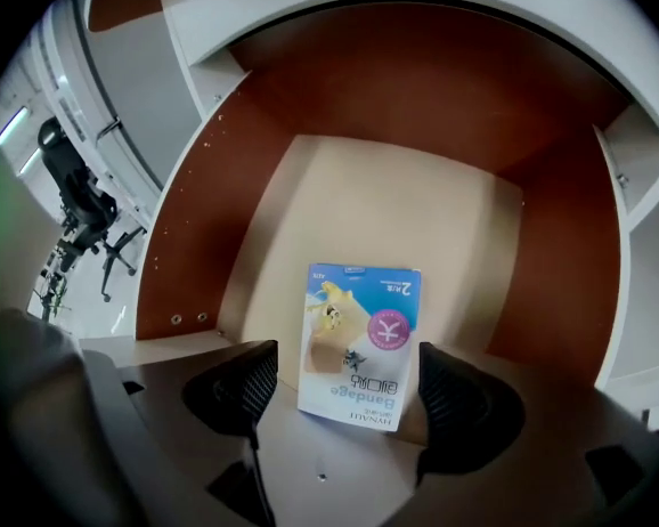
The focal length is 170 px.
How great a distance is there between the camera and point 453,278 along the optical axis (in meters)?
0.135

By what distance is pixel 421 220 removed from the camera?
5.93 inches

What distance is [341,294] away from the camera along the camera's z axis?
0.144 m

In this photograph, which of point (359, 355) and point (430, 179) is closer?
point (359, 355)

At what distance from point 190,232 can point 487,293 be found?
28.4 centimetres

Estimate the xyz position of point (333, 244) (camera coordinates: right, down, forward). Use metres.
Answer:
(0.004, -0.019, 0.173)

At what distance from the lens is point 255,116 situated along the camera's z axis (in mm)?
148

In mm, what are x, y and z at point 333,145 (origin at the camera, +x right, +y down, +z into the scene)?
(3, -146, 189)

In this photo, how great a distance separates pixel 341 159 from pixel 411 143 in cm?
8.1

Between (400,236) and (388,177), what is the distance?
68 mm

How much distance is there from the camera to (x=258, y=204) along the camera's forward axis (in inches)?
8.13

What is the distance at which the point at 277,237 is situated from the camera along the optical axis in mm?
192

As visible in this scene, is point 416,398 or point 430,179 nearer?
point 416,398

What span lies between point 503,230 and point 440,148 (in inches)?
4.22

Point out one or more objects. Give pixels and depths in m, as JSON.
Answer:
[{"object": "open wooden drawer", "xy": [202, 216], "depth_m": 0.149}, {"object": "small blue-and-white bandage packet", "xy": [359, 347], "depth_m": 0.133}]

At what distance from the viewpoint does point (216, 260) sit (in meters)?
0.181

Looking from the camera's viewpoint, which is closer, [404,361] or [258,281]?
[404,361]

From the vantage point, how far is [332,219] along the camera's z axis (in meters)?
0.177
